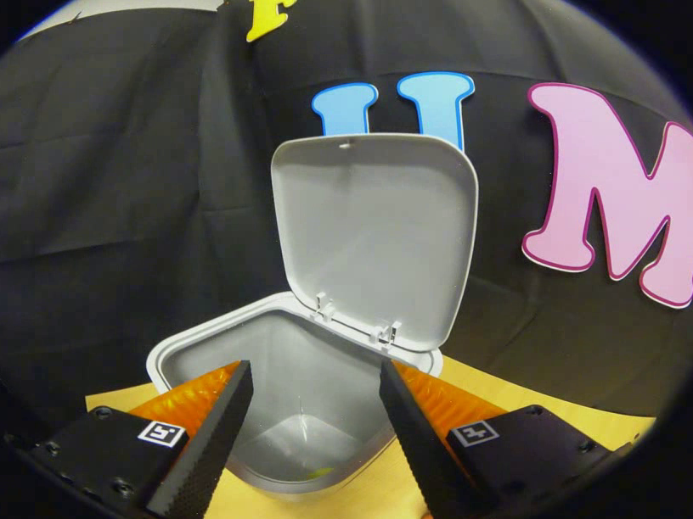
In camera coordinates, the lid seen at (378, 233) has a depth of 20 centimetres.
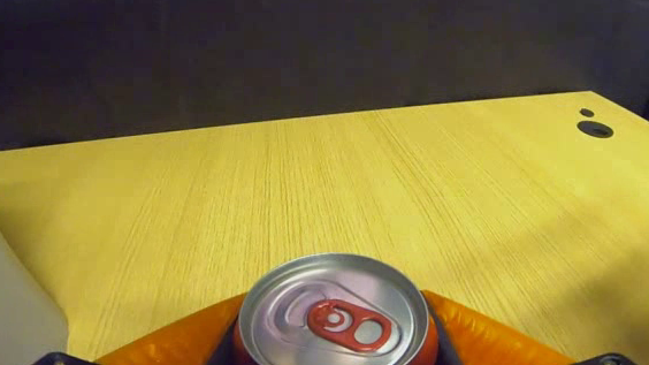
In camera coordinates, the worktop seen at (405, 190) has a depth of 36 centimetres.
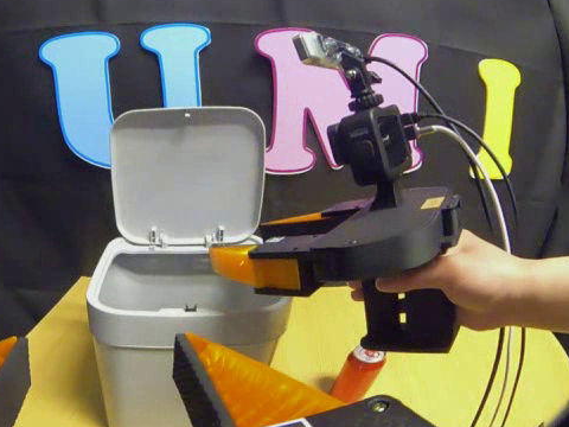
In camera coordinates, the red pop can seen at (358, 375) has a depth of 53 centimetres.
